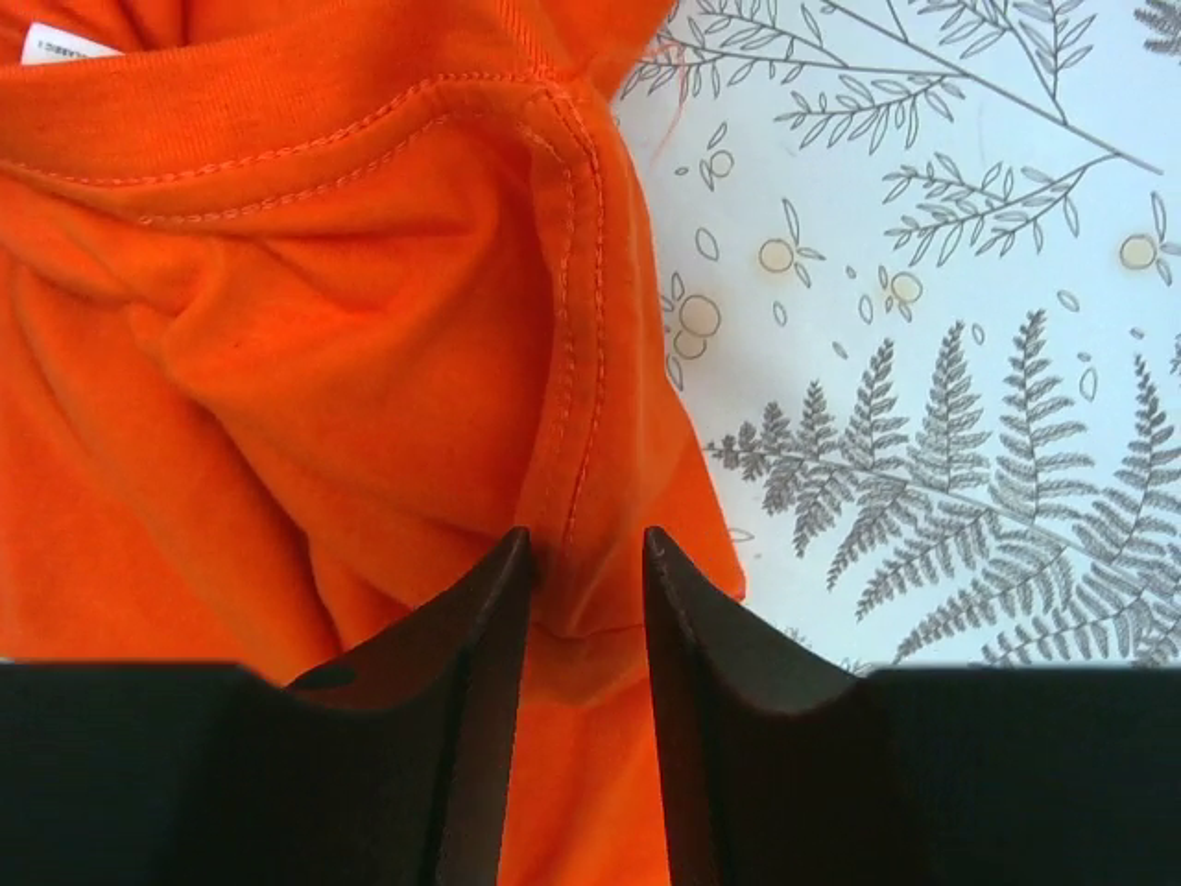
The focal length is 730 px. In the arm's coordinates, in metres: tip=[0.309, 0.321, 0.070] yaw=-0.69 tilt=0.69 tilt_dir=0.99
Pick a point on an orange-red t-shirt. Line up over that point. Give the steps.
Orange-red t-shirt: at (329, 314)
Going straight down, the gripper lands at: (584, 544)
Offset right in the image: about -0.055 m
Offset up in the image: about 0.046 m
Image right, in the arm's axes = (cos(yaw), sin(yaw)) = (cos(-0.69), sin(-0.69)) = (0.771, -0.637)
Image up, in the arm's axes = (-sin(yaw), cos(yaw)) = (0.637, 0.771)
Move = offset right * image right + offset up * image up = -0.055 * (0.771, -0.637) + 0.046 * (0.637, 0.771) = (-0.013, 0.071) m
Target = tip + move = (0.309, 0.321) + (-0.013, 0.071) = (0.296, 0.392) m
Length of the move = sqrt((-0.013)^2 + 0.071^2) = 0.072 m
Lined up already (within 0.02 m)? 0.072 >= 0.02, so no
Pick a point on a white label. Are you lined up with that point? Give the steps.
White label: at (47, 45)
Going straight down, the gripper lands at: (584, 544)
Offset right in the image: about -0.108 m
Offset up in the image: about 0.100 m
Image right, in the arm's axes = (cos(yaw), sin(yaw)) = (cos(-0.69), sin(-0.69)) = (0.771, -0.637)
Image up, in the arm's axes = (-sin(yaw), cos(yaw)) = (0.637, 0.771)
Move = offset right * image right + offset up * image up = -0.108 * (0.771, -0.637) + 0.100 * (0.637, 0.771) = (-0.020, 0.146) m
Target = tip + move = (0.309, 0.321) + (-0.020, 0.146) = (0.289, 0.467) m
Length of the move = sqrt((-0.020)^2 + 0.146^2) = 0.147 m
Lined up (within 0.02 m)? 0.147 >= 0.02, so no
